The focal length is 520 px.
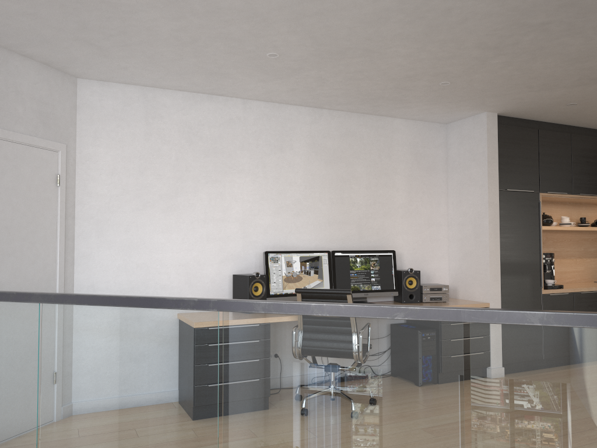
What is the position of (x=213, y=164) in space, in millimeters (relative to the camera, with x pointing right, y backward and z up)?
(-771, -4665, 534)

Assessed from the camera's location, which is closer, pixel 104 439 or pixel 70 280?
pixel 104 439

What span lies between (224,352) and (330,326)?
0.49 meters

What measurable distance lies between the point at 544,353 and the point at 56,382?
7.17 feet

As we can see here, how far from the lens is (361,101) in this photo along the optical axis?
492 centimetres

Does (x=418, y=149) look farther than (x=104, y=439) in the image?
Yes

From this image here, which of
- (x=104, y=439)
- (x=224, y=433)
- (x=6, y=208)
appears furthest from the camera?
(x=6, y=208)

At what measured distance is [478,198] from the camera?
538 centimetres

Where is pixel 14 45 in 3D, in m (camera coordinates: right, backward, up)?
(-1.94, -3.53, 1.22)

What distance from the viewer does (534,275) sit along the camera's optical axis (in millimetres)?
5504

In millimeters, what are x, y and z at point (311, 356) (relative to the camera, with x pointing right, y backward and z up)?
(51, -2092, -537)

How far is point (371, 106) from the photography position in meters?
5.09

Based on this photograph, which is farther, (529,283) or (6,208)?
(529,283)

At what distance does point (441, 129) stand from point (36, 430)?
4.83 m

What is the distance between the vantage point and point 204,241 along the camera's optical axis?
4.61 m

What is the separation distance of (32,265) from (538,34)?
3.83m

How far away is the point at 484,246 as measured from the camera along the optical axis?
5.30 meters

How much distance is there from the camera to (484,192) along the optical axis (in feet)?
17.4

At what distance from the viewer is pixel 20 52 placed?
3657mm

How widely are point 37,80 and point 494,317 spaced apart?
3584 mm

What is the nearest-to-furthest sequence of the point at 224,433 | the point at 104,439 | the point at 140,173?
the point at 224,433 → the point at 104,439 → the point at 140,173

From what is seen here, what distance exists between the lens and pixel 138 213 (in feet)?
14.3

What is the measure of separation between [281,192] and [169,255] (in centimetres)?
120
